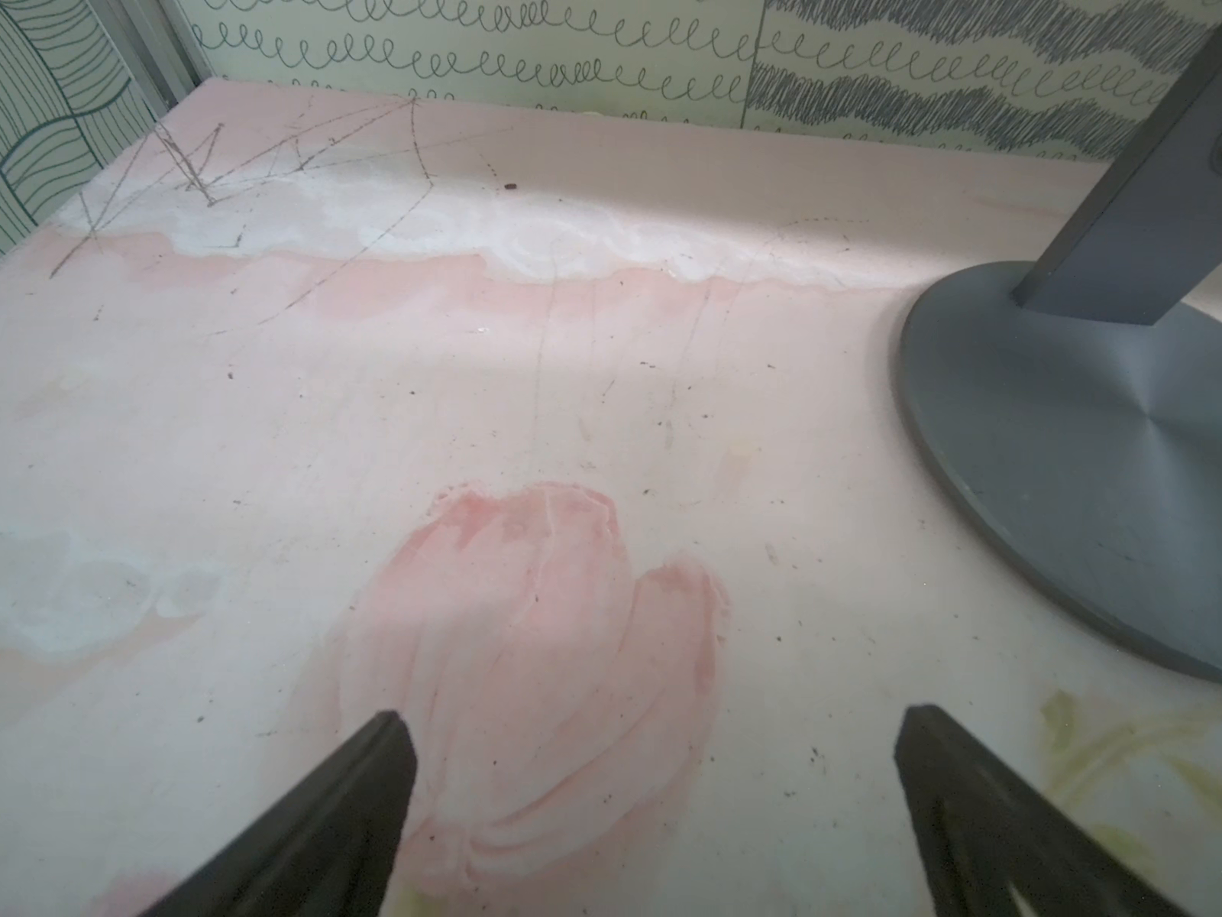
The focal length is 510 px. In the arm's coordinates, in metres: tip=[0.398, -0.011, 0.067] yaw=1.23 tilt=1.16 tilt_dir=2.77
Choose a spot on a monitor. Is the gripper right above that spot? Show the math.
Monitor: pixel (1125, 493)
Going straight down, the gripper lands at: (647, 786)
Offset right in the image ≈ 0.175 m
Offset up in the image ≈ 0.086 m
Image right, in the arm's axes = (cos(yaw), sin(yaw)) = (cos(1.23), sin(1.23)) = (0.334, 0.942)
Image up, in the arm's axes = (-sin(yaw), cos(yaw)) = (-0.942, 0.334)
Move = offset right × image right + offset up × image up = 0.175 × (0.334, 0.942) + 0.086 × (-0.942, 0.334) = (-0.023, 0.194) m
Target = tip + move = (0.398, -0.011) + (-0.023, 0.194) = (0.375, 0.183) m
Distance to move = √((-0.023)² + 0.194²) = 0.195 m
Lined up (within 0.02 m)? 0.195 ≥ 0.02, so no
